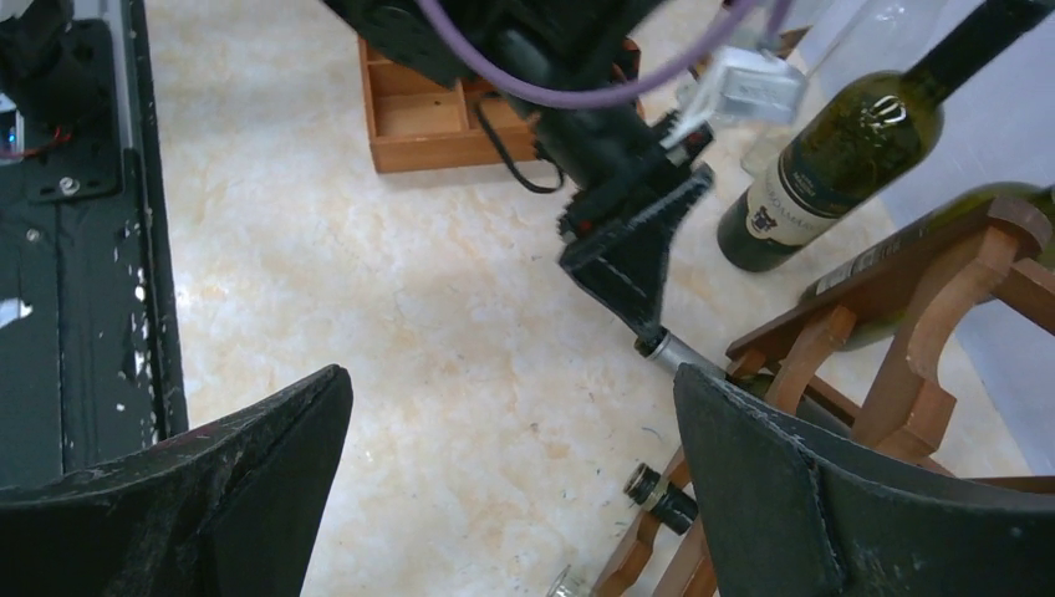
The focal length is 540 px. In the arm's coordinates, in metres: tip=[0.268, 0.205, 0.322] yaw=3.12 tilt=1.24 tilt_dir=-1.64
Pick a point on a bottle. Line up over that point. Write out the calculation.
Bottle: at (873, 133)
Where the gripper would land: (461, 463)
Offset right in the image ≈ 0.256 m
Offset up in the image ≈ 0.200 m
Image right, in the arm's axes = (cos(yaw), sin(yaw)) = (cos(3.12), sin(3.12)) = (-1.000, 0.022)
Image up, in the arm's axes = (-sin(yaw), cos(yaw)) = (-0.022, -1.000)
Move = offset right × image right + offset up × image up = 0.256 × (-1.000, 0.022) + 0.200 × (-0.022, -1.000) = (-0.260, -0.194) m
Goal = tip + move = (0.268, 0.205) + (-0.260, -0.194) = (0.008, 0.011) m
Distance to move = √((-0.260)² + (-0.194)²) = 0.324 m
Lined up before moving (within 0.02 m)? 0.324 ≥ 0.02, so no
